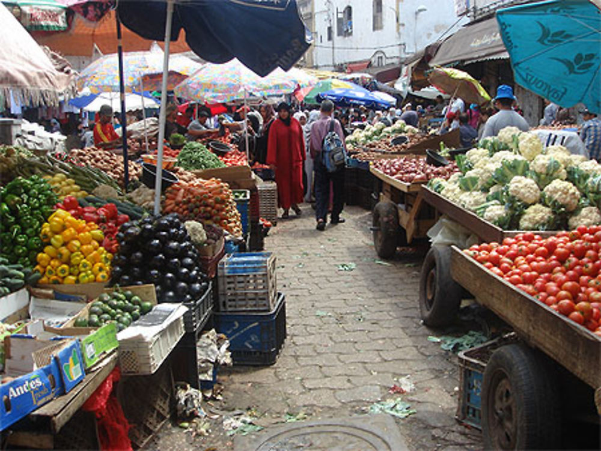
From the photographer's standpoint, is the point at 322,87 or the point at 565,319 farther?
the point at 322,87

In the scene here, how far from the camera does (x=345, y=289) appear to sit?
7555 mm

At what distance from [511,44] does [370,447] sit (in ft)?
12.7

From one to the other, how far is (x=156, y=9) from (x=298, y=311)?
3598 mm

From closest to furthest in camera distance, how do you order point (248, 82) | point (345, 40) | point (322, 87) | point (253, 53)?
point (253, 53) < point (248, 82) < point (322, 87) < point (345, 40)

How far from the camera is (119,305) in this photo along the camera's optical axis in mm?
4211

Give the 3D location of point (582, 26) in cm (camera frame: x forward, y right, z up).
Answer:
(524, 247, 175)

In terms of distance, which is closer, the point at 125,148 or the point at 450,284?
the point at 450,284

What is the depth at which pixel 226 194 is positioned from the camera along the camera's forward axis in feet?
23.2

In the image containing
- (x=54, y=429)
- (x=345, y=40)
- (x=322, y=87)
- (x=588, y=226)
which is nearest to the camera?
(x=54, y=429)

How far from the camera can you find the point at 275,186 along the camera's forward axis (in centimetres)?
1040

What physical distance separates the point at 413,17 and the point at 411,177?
1442 inches

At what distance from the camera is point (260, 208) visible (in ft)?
34.7

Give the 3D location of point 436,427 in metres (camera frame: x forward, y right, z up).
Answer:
(4.14, 0.94, -1.40)

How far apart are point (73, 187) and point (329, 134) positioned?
558cm

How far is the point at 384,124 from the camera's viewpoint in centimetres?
1945

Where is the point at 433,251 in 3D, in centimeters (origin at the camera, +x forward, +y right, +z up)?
(616, 137, -27)

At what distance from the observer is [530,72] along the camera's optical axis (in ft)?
18.1

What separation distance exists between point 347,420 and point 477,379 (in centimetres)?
96

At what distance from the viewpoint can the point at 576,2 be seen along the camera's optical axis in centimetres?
486

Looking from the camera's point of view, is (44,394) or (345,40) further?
(345,40)

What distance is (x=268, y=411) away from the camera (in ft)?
14.7

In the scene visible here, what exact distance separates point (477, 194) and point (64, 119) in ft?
78.1
